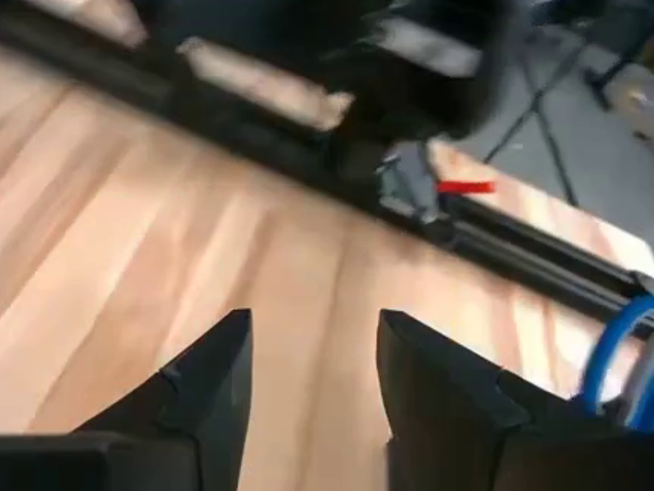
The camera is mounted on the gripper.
> Camera-to-point at <37, 406> range? (Unit: cm)
Close to 23.2 cm.
> If you measured from the camera, how much farther would the point at <374, 116> be than the point at <290, 403>? (Unit: cm)
Depth difference is 9.5 cm.
> Now find how far the point at <641, 75> is from the point at <305, 488>. (Unit: cm)
Around 483.5 cm, point to point.
> What's the distance from my viewpoint to the point at <578, 118>? (Unit: cm)
351.6 cm, roughly.
> Now find how far the point at <290, 403> is from the point at <578, 118>. (Unit: cm)
376.9 cm
> What's the z-distance of the point at <305, 488> from the camera? (Unit: cm)
26.5 cm or so.
> Identify the one closer to the camera: the point at <302, 63> or the point at <641, 75>.
The closer one is the point at <302, 63>.
